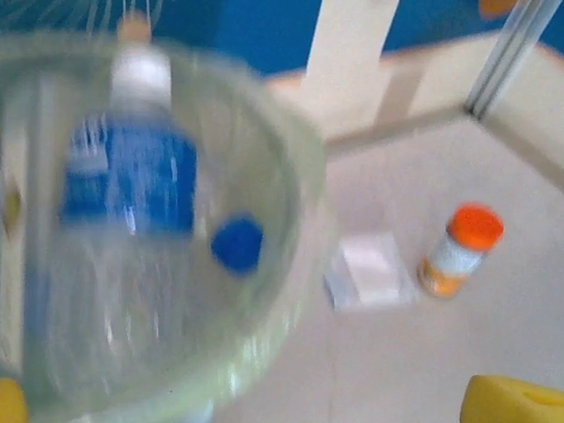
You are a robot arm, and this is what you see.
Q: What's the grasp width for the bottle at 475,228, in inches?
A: The bottle at 475,228: about 1.9 in.
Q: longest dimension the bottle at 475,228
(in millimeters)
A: Probably 117 mm.
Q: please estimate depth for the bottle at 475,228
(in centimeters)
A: It's roughly 48.7 cm from the lens.
